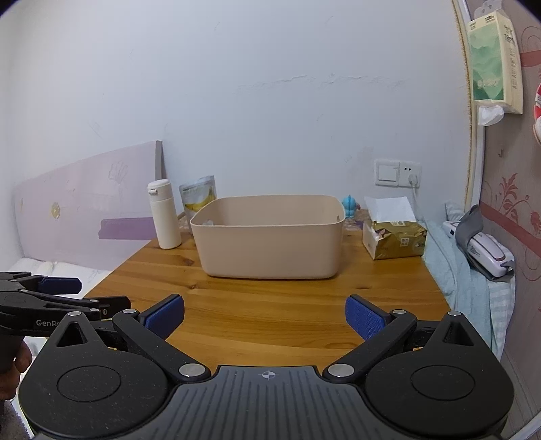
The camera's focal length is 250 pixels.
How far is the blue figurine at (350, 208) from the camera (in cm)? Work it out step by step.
Real span ≈ 6.7 cm
Endpoints: (347, 196), (353, 217)
Span in pixels = sqrt((353 - 347)^2 + (217 - 196)^2) = 22 px
Distance = focal length * real span / span in pixels = 250 * 6.7 / 22 = 76.1 cm
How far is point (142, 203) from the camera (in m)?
0.87
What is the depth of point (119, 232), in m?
0.92
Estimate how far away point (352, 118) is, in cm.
71.5
